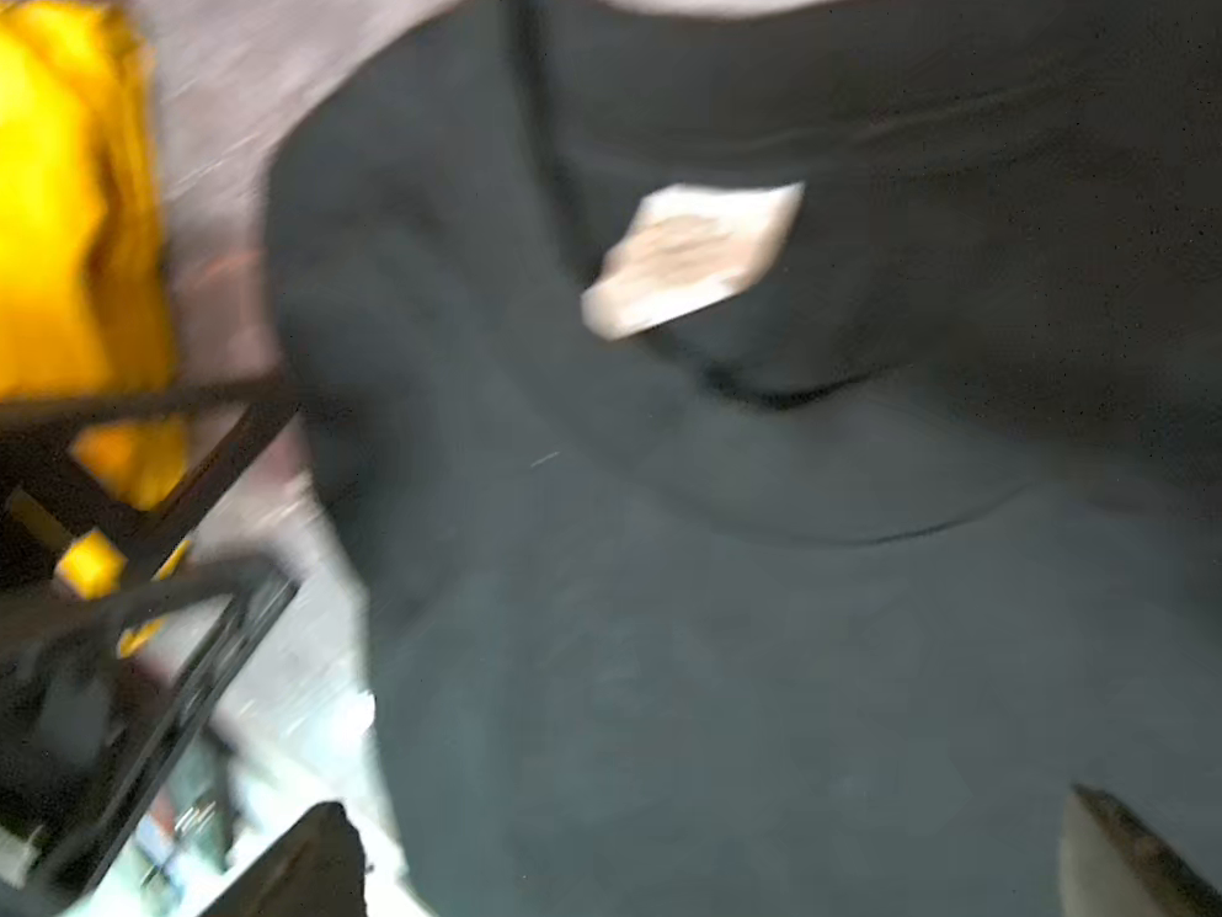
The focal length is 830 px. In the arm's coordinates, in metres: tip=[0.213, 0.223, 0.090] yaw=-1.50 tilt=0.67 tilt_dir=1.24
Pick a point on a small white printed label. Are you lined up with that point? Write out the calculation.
Small white printed label: at (699, 246)
Where the gripper would land if lowered vertically: (938, 596)
Error right in the image ≈ -0.055 m
Error up in the image ≈ 0.057 m
Image right, in the arm's axes = (cos(yaw), sin(yaw)) = (cos(-1.50), sin(-1.50)) = (0.071, -0.997)
Image up, in the arm's axes = (-sin(yaw), cos(yaw)) = (0.997, 0.071)
Move = error right × image right + error up × image up = -0.055 × (0.071, -0.997) + 0.057 × (0.997, 0.071) = (0.053, 0.059) m
Target = tip + move = (0.213, 0.223) + (0.053, 0.059) = (0.266, 0.282) m
Distance to move = √(0.053² + 0.059²) = 0.079 m
Lined up (within 0.02 m)? 0.079 ≥ 0.02, so no
